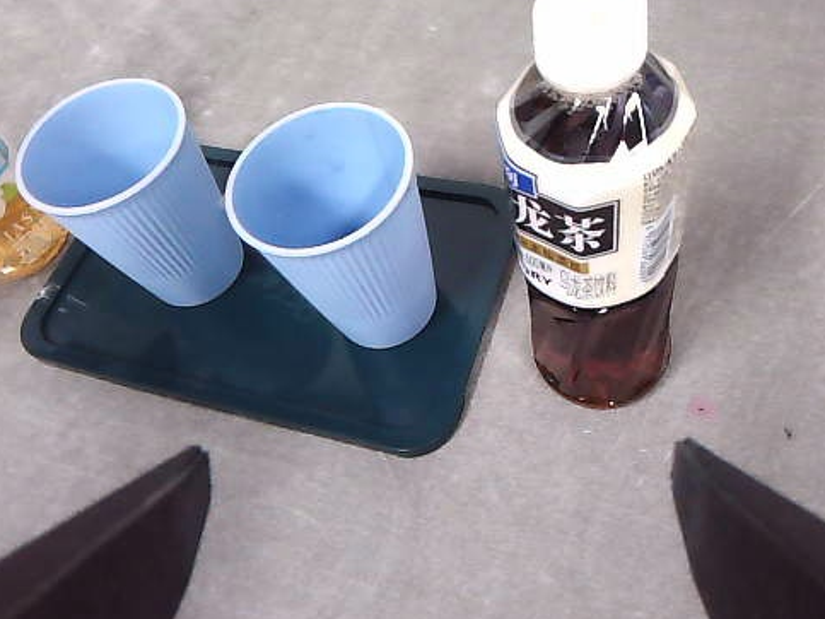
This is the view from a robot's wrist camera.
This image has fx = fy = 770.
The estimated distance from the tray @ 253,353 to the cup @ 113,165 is one hundred twenty-four millimetres.
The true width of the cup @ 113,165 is seventy-six millimetres.
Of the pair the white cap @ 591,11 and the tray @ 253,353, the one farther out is the tray.
